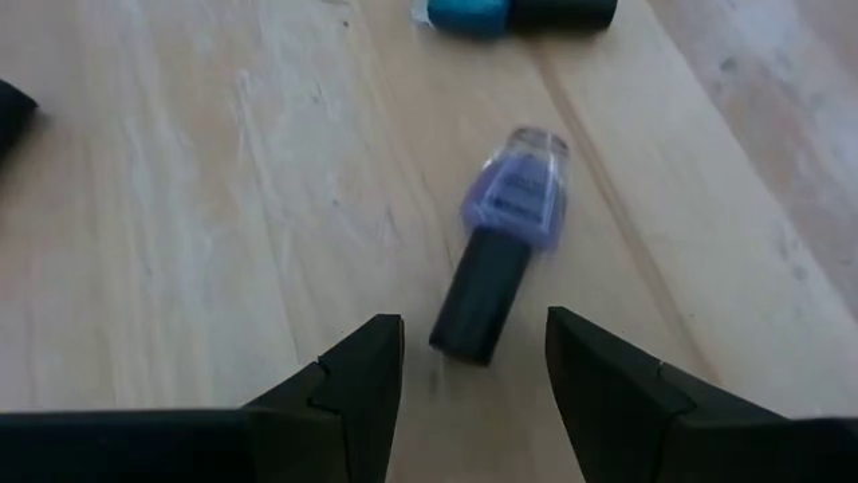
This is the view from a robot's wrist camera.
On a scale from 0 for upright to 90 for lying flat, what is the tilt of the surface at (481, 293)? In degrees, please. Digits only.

74

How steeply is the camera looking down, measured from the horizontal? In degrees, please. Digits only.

70

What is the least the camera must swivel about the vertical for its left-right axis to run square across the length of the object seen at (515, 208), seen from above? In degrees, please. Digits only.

29

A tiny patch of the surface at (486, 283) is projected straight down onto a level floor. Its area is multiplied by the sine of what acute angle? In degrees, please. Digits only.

73

